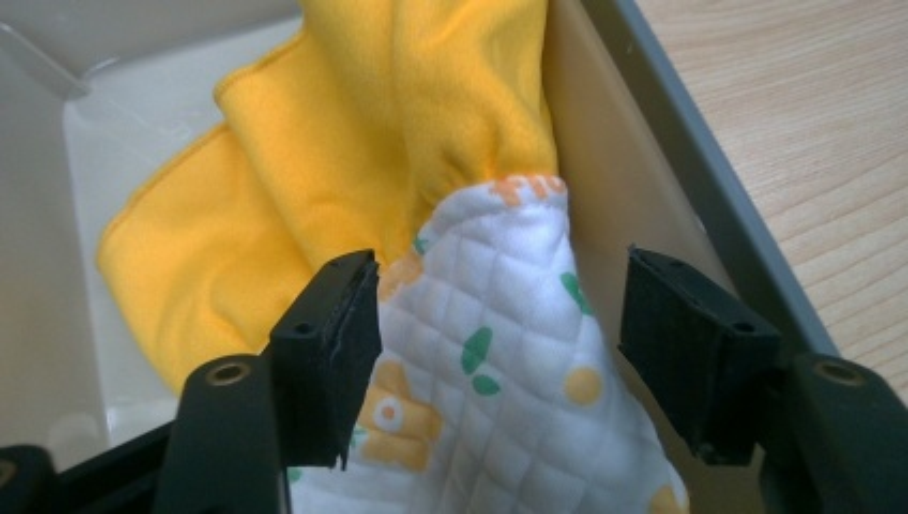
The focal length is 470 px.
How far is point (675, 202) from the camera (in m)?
0.107
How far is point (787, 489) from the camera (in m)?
0.063
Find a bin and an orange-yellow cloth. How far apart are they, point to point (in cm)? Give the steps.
Bin: pixel (114, 65), depth ≈ 19.8 cm
Orange-yellow cloth: pixel (386, 112), depth ≈ 11.0 cm
Offset across the image ≈ 13.8 cm
Depth offset = 19.8 - 11.0 = 8.8 cm
Straight-line distance = sqrt(offset across the image^2 + depth offset^2) = sqrt(13.8^2 + 8.8^2) = 16.4 cm
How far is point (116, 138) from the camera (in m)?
0.191
